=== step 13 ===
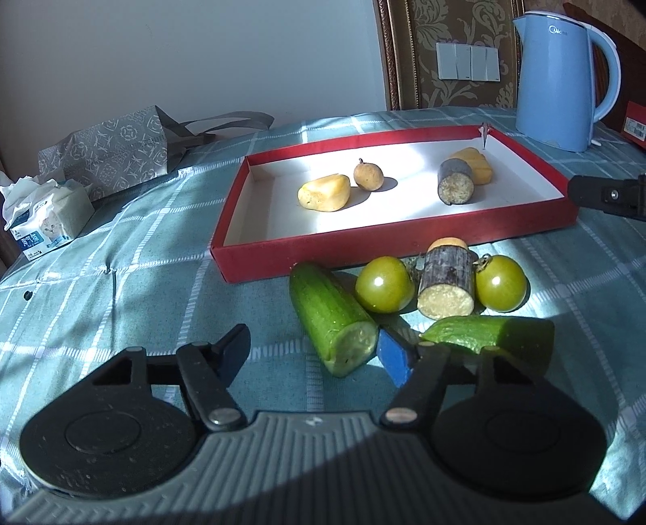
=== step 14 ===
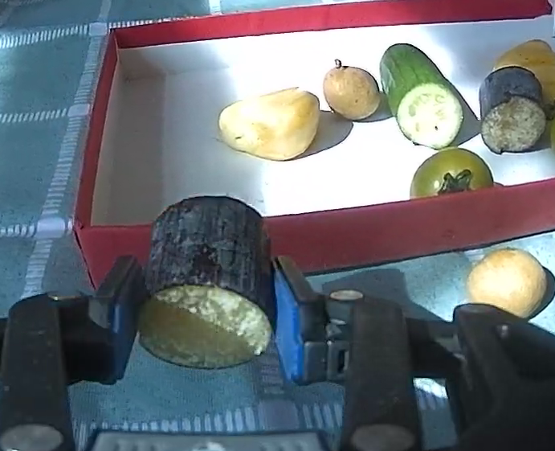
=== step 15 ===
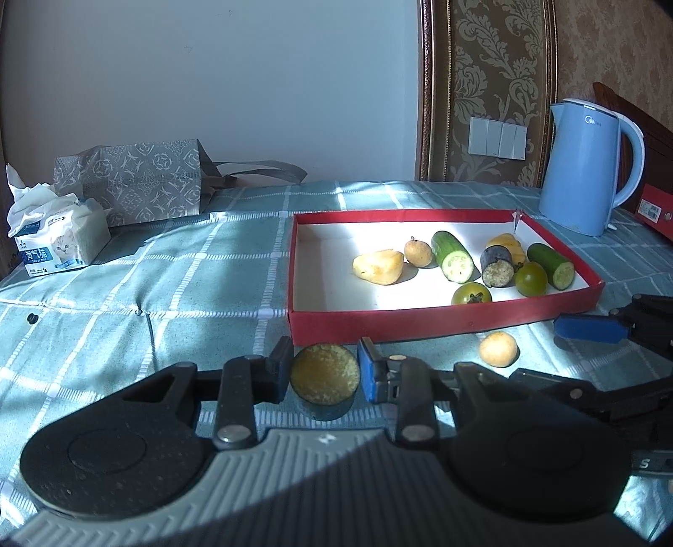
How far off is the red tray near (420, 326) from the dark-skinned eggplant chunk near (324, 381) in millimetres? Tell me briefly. It's about 123 mm.
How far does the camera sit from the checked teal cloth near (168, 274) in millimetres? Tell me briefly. 317 mm, roughly.
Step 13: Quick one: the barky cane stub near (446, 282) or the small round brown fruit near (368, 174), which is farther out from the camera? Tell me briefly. I'd go with the small round brown fruit.
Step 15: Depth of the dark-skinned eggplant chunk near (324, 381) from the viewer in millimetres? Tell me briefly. 120 mm from the camera.
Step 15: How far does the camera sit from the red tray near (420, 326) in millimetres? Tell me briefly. I'd say 221 mm.
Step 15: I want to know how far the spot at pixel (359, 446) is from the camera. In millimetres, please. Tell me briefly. Close to 57 mm.
